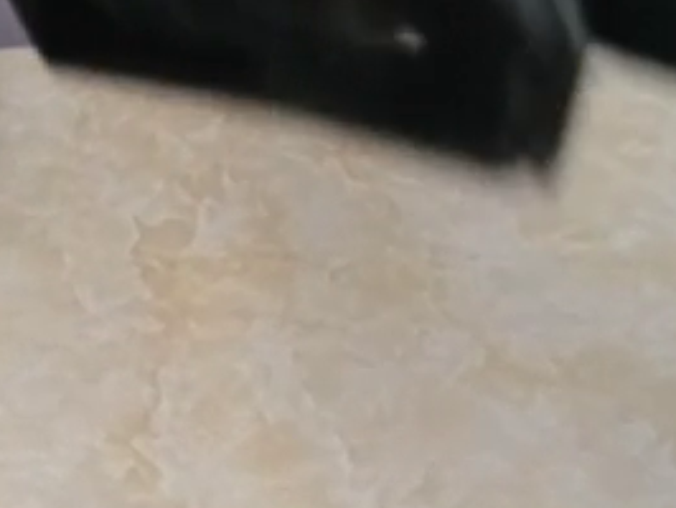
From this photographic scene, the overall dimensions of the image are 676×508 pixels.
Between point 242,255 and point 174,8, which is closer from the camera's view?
point 174,8

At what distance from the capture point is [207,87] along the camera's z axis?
0.14m

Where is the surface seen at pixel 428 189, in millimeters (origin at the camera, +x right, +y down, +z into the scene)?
(42, -30, 615)

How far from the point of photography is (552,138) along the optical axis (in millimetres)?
106

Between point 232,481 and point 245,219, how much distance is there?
16.1 cm

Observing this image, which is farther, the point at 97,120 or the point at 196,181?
the point at 97,120

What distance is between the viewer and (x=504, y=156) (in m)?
0.11

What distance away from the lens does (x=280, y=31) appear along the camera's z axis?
0.442 ft

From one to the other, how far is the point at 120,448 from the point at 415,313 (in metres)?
0.14

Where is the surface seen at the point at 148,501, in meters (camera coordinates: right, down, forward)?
(-0.066, 0.087, 0.447)

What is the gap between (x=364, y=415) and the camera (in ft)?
1.61

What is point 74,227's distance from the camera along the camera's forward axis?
57.5 centimetres

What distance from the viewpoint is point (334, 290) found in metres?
0.55

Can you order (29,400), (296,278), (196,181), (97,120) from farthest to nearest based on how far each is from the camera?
(97,120)
(196,181)
(296,278)
(29,400)

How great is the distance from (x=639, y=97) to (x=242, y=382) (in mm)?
308

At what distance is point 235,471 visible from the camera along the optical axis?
0.46 m

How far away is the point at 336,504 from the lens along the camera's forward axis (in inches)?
17.82

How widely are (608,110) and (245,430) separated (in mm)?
303

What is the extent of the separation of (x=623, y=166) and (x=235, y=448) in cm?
27.0

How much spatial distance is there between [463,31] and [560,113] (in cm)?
1.1

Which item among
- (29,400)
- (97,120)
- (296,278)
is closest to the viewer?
(29,400)

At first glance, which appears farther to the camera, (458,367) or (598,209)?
(598,209)

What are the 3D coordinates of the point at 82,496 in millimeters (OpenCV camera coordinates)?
(-90, 86, 448)
